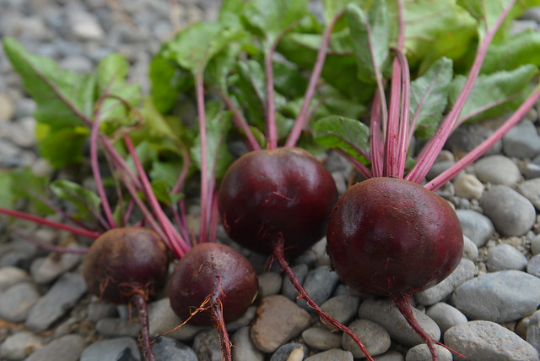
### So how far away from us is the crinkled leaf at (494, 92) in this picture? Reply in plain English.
The camera is separated from the crinkled leaf at (494, 92) by 433 millimeters.

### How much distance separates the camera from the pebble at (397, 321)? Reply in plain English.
The camera sees the pebble at (397, 321) at a depth of 347 millimeters.

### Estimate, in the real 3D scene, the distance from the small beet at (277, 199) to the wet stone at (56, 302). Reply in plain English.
The distance of the small beet at (277, 199) from the wet stone at (56, 302) is about 169 millimeters.

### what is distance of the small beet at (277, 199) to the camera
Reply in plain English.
Seen from the camera, the small beet at (277, 199) lies at a depth of 371 millimeters.

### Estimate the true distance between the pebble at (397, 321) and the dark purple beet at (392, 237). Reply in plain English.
Taking depth into account, the pebble at (397, 321) and the dark purple beet at (392, 237) are 51 millimeters apart.

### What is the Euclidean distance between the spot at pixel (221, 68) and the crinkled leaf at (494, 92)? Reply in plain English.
The distance of the spot at pixel (221, 68) from the crinkled leaf at (494, 92) is about 198 millimeters.

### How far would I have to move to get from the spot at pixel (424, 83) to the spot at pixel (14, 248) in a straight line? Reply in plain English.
In the real scene, the spot at pixel (424, 83) and the spot at pixel (14, 248) are separated by 311 millimeters, point to point.

